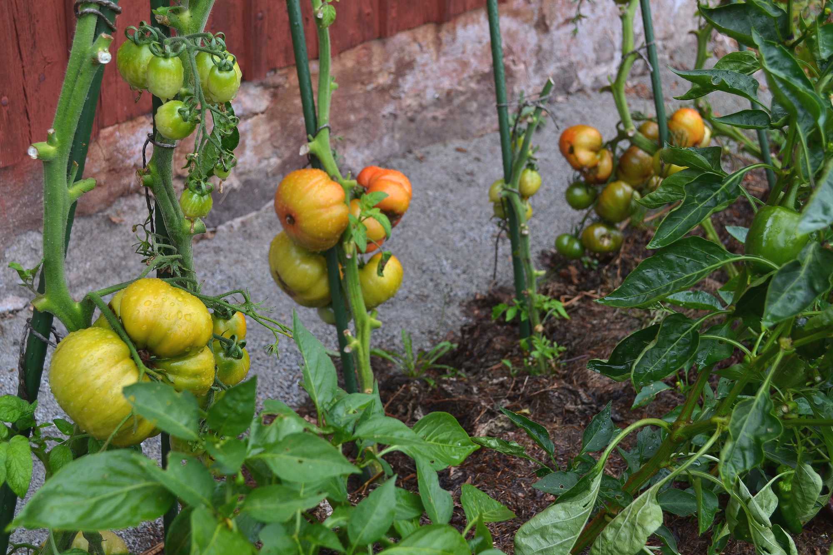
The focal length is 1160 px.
The depth at the ribbed heirloom tomato seen at (97,385) is 899mm.
For the unripe green tomato cluster seen at (523,189) versus the surface at (748,18), the deeper object is the unripe green tomato cluster seen at (523,189).
Between the red-orange tomato seen at (311,208) and the ribbed heirloom tomato seen at (97,385), the distance is 368mm.
From the look of it, the red-orange tomato seen at (311,208) is 1202mm from the camera.
The distance from the camera to the tomato cluster seen at (159,348) is 948mm.
Relative to the camera, the surface at (451,289) sits at a depth of 1973mm.
